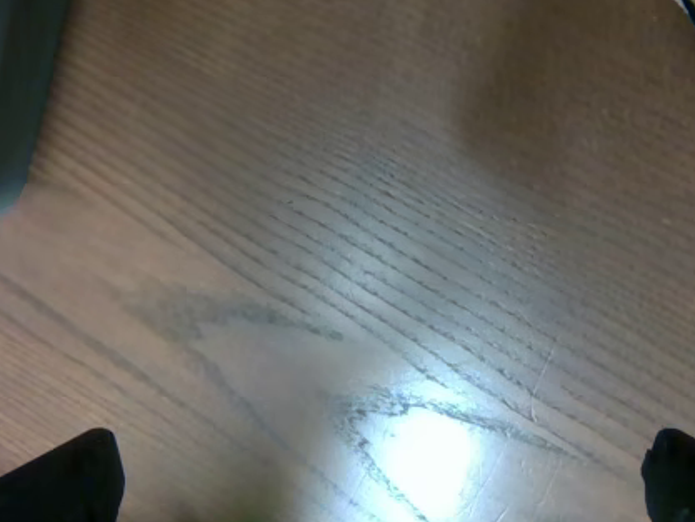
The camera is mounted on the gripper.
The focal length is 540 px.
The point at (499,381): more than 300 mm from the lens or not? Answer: no
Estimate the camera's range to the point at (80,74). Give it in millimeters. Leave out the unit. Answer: 240
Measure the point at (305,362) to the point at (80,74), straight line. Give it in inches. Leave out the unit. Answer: 6.3
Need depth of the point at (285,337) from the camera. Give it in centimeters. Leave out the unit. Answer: 24.5
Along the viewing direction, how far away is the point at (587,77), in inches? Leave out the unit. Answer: 7.1
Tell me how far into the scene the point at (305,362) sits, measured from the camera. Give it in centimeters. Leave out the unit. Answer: 24.5
